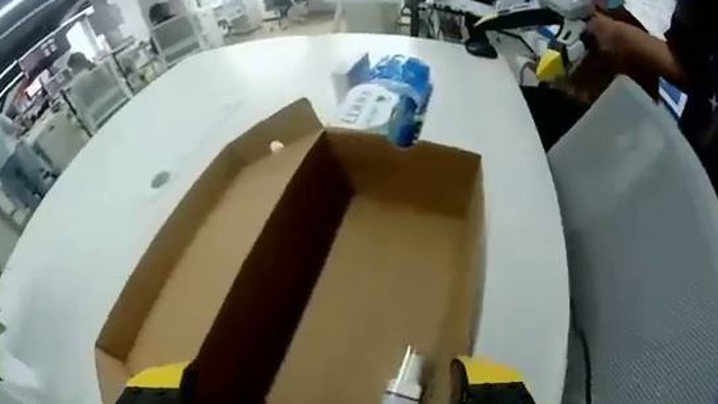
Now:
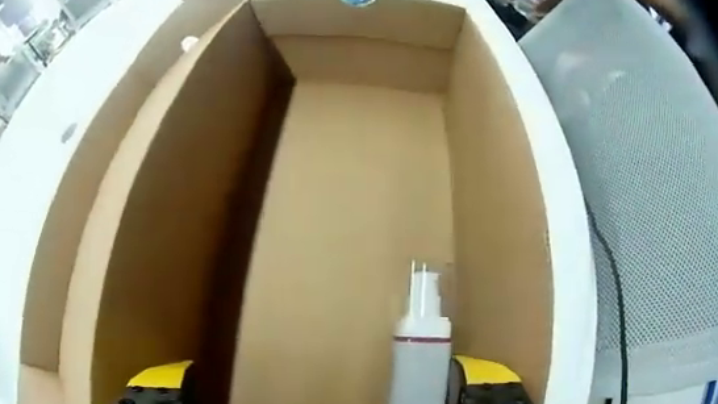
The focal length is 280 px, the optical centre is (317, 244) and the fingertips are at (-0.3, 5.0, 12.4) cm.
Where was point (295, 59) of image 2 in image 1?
[356, 176]
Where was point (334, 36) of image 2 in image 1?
[385, 166]
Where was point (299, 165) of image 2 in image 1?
[346, 263]
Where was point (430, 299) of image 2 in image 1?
[413, 371]
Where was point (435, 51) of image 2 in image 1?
[459, 184]
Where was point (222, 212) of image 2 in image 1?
[288, 285]
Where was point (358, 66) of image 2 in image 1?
[400, 190]
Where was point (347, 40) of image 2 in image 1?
[394, 168]
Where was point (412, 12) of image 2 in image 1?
[440, 157]
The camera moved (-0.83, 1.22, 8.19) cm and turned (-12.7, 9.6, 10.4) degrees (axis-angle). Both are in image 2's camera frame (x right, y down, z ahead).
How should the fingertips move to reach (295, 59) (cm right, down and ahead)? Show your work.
Match in image 1: (356, 176)
Lens distortion: too large to triangulate
Depth ≈ 18.8 cm
Right of the camera ≈ -1.7 cm
Down from the camera ≈ -14.7 cm
From the fingertips = (right, down, depth) − fingertips = (-1.7, -14.7, 18.8) − (-0.3, 5.0, 12.4) = (-1.4, -19.7, 6.4) cm
Would the fingertips close on that exact spot? no
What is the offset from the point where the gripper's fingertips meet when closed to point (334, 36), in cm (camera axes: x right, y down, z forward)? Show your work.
Match in image 1: (385, 166)
Lens distortion: too large to triangulate
Depth ≈ 16.2 cm
Right of the camera ≈ 1.3 cm
Down from the camera ≈ -15.2 cm
From the fingertips = (right, down, depth) − fingertips = (1.3, -15.2, 16.2) − (-0.3, 5.0, 12.4) = (1.6, -20.2, 3.8) cm
Would the fingertips close on that exact spot? no
